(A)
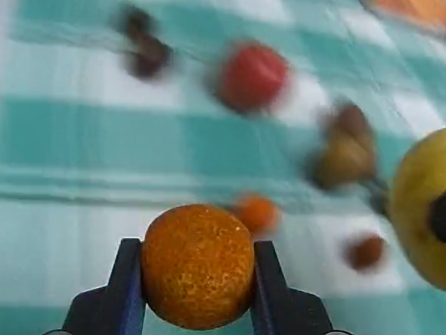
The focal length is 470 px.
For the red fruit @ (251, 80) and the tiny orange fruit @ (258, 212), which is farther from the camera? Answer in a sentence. The more distant is the red fruit.
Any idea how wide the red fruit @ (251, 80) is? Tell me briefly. roughly 6.2 centimetres
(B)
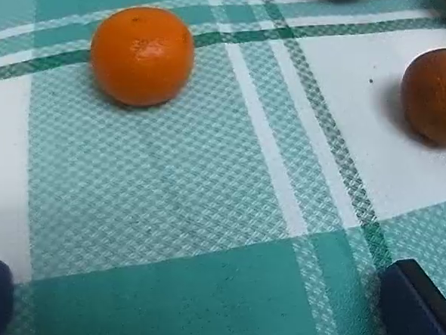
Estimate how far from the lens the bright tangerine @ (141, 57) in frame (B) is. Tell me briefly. 13.5 centimetres from the camera.
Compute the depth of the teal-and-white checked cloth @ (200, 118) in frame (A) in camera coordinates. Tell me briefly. Approximately 41.2 centimetres.
